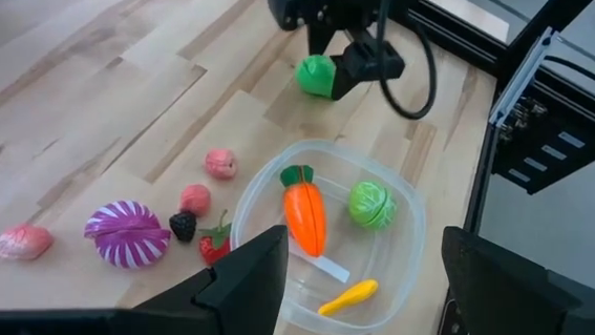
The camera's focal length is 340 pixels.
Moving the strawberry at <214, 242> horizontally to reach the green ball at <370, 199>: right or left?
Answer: right
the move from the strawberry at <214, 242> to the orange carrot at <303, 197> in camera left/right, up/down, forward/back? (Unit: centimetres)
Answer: right 7.5 / up 3.7 / forward 2.9
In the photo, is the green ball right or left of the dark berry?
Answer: right
